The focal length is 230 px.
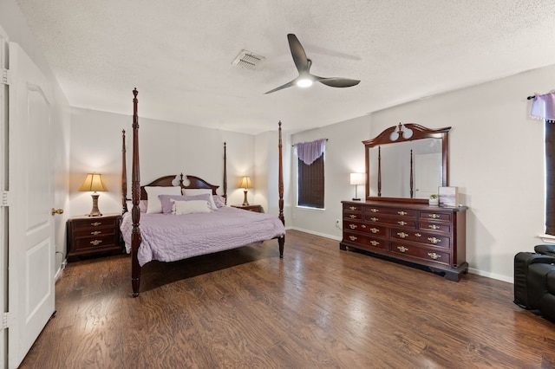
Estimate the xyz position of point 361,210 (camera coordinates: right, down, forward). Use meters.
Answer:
(1.43, 0.45, 3.96)

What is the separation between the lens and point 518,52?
232cm

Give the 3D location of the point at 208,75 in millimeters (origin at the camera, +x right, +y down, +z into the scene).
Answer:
(-838, -1323, 2822)

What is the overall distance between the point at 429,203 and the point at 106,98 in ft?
16.8

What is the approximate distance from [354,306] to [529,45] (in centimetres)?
301

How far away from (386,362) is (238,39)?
111 inches

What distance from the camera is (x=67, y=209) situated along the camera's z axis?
369cm

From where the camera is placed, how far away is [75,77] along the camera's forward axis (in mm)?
2879

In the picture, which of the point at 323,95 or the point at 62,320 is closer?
the point at 62,320

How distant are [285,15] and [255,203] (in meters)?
4.71

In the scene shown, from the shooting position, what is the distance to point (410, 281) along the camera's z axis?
112 inches

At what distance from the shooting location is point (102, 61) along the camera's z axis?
2.51 metres

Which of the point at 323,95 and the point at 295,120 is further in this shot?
the point at 295,120

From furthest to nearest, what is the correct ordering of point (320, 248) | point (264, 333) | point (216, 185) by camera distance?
1. point (216, 185)
2. point (320, 248)
3. point (264, 333)

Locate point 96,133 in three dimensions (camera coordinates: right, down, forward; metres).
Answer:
(-3.24, -0.91, 4.16)

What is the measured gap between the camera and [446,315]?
6.94 ft

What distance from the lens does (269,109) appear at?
4105 mm

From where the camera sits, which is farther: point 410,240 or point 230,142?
point 230,142

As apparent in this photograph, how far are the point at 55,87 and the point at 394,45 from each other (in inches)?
155

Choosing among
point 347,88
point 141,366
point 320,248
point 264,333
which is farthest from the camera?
point 320,248

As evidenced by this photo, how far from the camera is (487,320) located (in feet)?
6.73

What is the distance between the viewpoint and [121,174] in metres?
4.38

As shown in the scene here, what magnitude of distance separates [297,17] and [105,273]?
3748 millimetres
